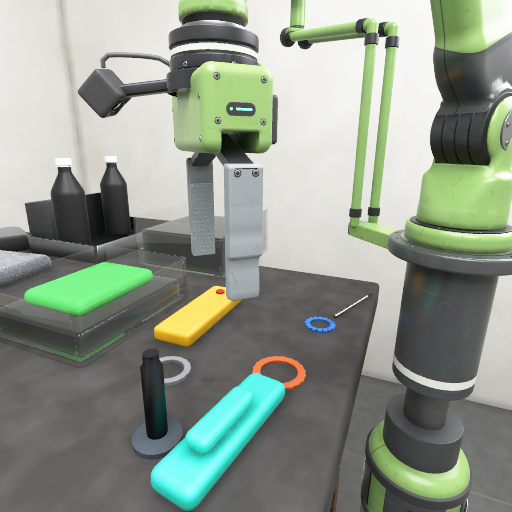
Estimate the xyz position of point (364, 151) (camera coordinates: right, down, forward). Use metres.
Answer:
(0.196, -0.188, 0.641)

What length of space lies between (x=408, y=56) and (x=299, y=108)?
1.455 ft

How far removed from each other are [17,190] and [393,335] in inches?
76.50

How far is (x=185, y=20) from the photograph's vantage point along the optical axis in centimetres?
23.9

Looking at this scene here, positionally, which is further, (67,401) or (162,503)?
(67,401)

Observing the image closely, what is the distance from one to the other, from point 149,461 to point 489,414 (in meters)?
1.634

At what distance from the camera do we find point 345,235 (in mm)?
1590

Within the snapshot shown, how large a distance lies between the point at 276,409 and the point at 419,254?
0.835ft

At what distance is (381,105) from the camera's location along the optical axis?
2.094ft

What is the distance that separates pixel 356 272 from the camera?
5.298ft

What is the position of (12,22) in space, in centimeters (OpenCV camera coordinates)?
(-112.9, -108.2, 164.9)

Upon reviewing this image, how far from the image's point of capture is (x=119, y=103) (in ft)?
0.834

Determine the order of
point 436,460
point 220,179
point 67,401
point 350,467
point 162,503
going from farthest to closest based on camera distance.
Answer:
point 220,179
point 350,467
point 436,460
point 67,401
point 162,503

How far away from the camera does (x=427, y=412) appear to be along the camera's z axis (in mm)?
526

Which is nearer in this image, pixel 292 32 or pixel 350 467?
pixel 292 32

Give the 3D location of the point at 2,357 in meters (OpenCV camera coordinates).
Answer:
(-0.372, 0.149, 0.522)

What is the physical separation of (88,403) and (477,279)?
0.497m

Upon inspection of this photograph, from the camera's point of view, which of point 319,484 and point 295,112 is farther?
point 295,112

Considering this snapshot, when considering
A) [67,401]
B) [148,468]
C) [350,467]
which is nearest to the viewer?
[148,468]

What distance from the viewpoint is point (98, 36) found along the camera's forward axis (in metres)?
1.811

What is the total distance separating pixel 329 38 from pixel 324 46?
802 mm

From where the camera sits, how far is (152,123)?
182.3cm

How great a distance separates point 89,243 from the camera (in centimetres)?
101.0
